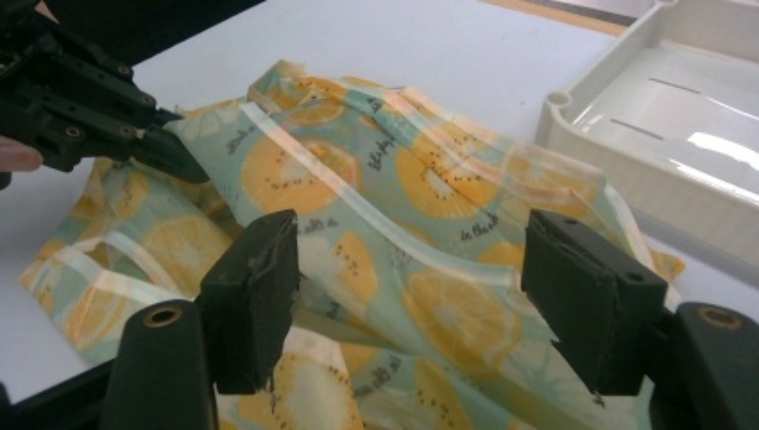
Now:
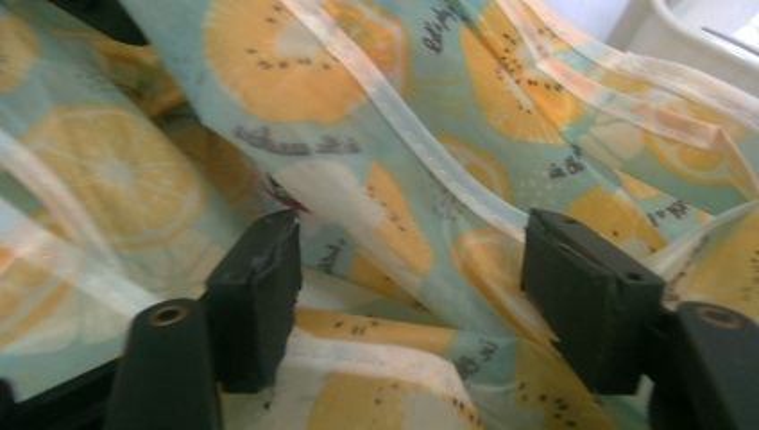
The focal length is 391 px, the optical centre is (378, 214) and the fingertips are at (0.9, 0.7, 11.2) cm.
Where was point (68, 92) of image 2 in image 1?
[164, 211]
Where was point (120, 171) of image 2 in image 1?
[192, 254]
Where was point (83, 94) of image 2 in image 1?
[171, 210]
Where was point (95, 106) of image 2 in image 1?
[179, 216]
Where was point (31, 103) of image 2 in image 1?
[144, 220]
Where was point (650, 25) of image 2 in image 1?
[554, 130]
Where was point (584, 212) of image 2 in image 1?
[490, 261]
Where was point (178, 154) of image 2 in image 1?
[227, 239]
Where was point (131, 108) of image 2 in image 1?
[199, 214]
